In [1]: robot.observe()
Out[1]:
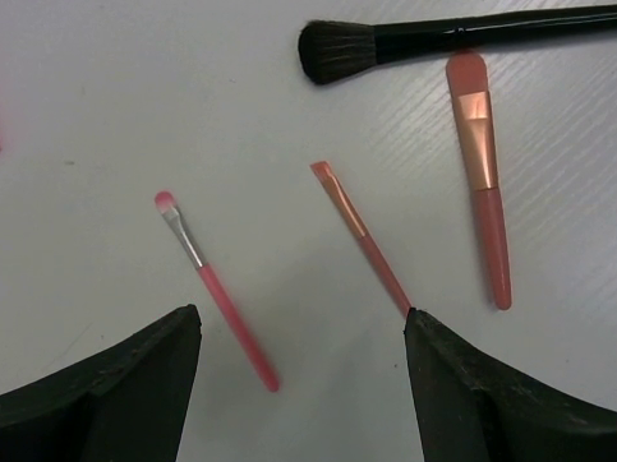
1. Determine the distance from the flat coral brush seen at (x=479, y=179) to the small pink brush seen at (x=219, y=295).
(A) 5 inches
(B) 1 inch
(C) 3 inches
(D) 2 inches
A
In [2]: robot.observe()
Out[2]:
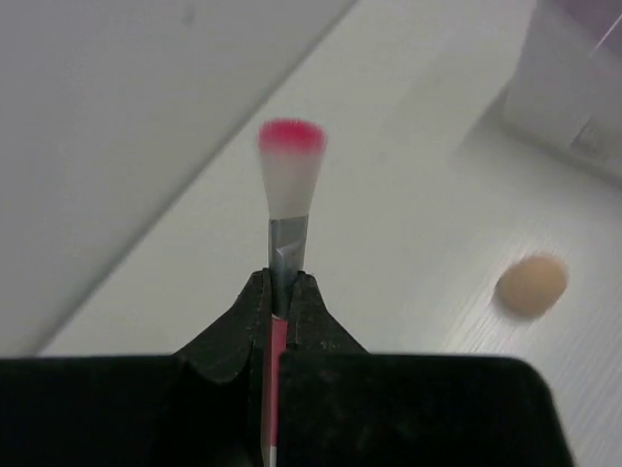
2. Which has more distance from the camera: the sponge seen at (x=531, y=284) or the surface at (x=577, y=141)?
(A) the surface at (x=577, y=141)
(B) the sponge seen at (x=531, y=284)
A
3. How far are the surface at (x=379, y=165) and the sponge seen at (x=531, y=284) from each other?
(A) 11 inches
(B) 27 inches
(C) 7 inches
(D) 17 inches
C
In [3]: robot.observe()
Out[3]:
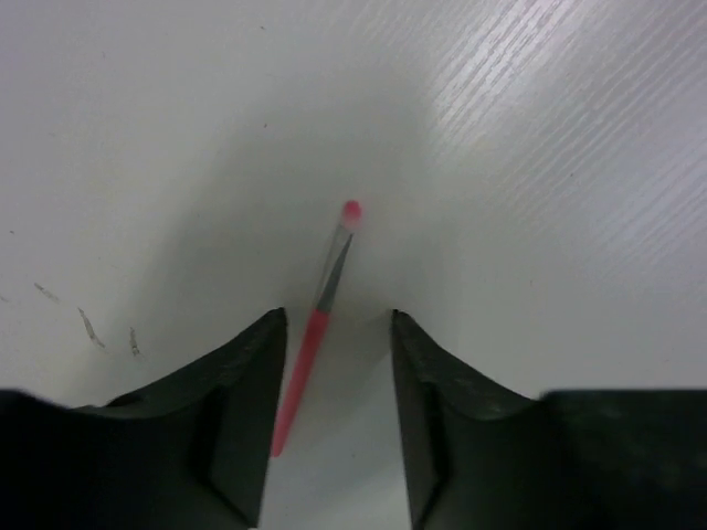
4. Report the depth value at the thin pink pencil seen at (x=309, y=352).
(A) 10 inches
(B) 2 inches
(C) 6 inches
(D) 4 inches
C
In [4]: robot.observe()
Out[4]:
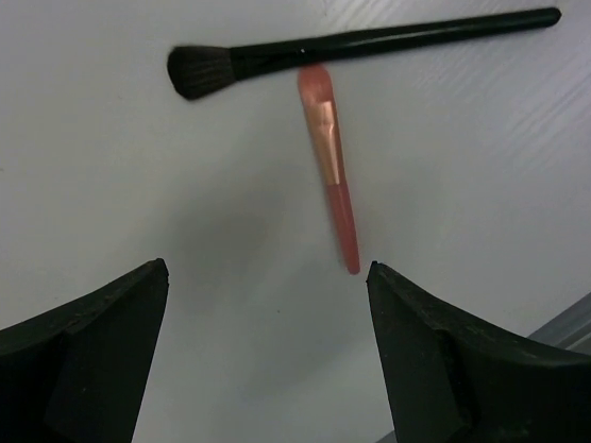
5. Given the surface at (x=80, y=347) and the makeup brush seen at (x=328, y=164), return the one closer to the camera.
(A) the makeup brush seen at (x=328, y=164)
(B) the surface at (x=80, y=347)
B
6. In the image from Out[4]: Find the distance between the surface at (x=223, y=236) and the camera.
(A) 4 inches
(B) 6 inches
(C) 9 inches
C
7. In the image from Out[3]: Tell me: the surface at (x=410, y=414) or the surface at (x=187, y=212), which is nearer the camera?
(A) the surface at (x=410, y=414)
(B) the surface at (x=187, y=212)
A
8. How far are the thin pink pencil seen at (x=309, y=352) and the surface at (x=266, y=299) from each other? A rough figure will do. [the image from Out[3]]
1 inch
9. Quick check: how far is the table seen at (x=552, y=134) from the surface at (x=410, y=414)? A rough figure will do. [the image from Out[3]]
4 inches
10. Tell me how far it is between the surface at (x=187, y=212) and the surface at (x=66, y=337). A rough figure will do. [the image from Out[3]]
3 inches
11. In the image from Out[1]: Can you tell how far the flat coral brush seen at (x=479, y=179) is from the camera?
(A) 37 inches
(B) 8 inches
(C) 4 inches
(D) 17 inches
B
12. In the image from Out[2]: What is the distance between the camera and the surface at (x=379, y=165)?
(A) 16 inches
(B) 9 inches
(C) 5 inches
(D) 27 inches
A
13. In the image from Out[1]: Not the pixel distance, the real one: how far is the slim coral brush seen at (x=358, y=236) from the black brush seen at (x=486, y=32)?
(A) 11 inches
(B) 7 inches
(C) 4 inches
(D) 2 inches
C
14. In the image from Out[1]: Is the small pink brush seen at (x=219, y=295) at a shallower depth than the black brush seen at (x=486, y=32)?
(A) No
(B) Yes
A
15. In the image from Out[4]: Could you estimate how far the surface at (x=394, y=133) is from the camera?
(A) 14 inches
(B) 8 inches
B
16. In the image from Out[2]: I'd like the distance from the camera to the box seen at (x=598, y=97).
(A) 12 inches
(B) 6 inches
A
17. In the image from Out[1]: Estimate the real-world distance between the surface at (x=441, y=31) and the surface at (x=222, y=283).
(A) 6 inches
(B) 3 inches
A
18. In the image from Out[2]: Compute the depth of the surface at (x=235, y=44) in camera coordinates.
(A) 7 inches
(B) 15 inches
B
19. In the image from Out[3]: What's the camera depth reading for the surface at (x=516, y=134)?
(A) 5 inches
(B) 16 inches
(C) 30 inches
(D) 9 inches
A
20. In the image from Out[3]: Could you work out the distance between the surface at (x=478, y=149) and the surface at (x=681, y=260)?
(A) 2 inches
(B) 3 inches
B
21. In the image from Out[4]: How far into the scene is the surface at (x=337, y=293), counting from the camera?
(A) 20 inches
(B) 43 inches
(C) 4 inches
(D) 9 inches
D
